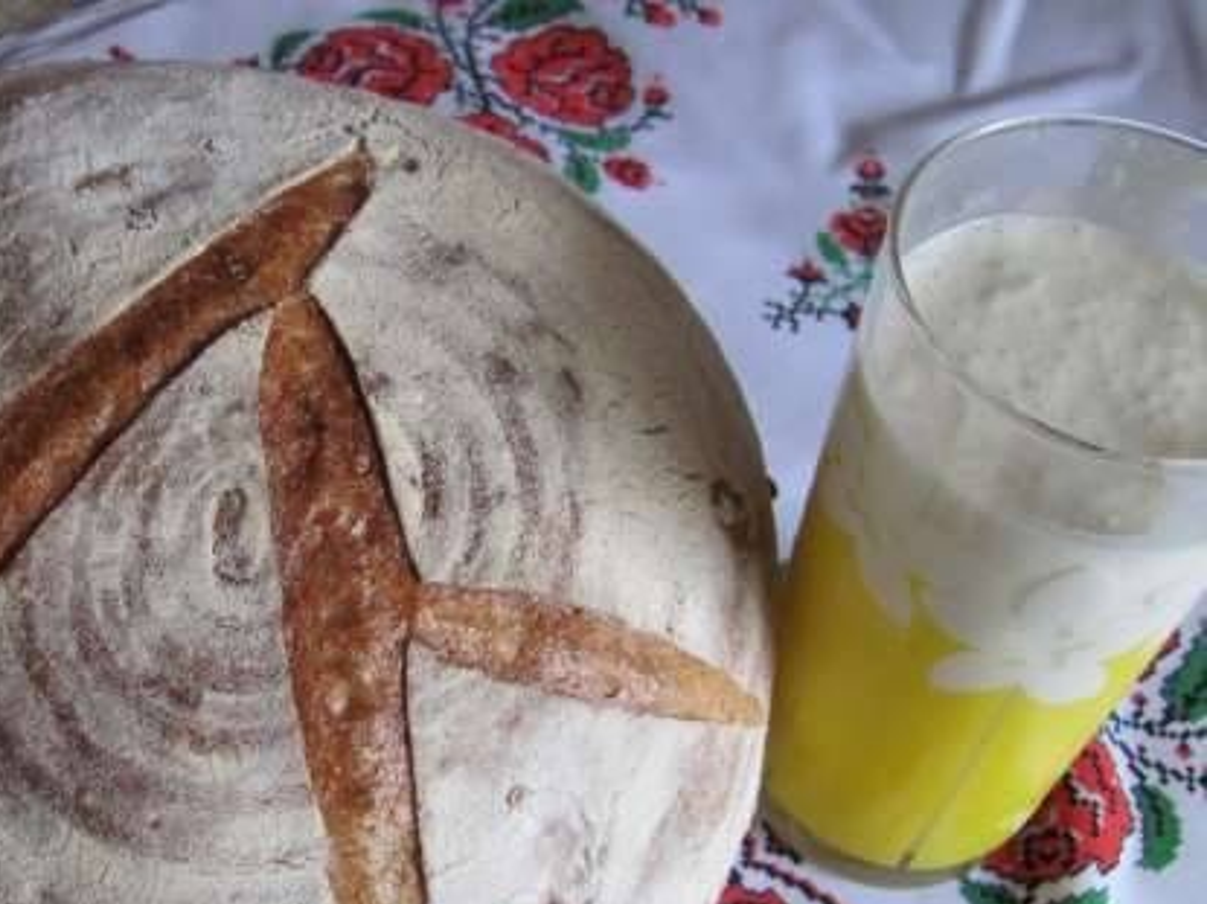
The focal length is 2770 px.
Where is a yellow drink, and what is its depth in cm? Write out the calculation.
Position in the image: (905, 725)
Opposite edges: (780, 638), (1033, 809)
Span in pixels = √((1033 − 780)² + (809 − 638)²) = 305 px
Actual span ≈ 6.3 cm
Distance = focal length × actual span ÷ span in pixels = 2770 × 6.3 ÷ 305 = 57.2 cm
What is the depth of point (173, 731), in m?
0.502
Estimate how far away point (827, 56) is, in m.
0.729
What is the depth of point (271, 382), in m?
0.523
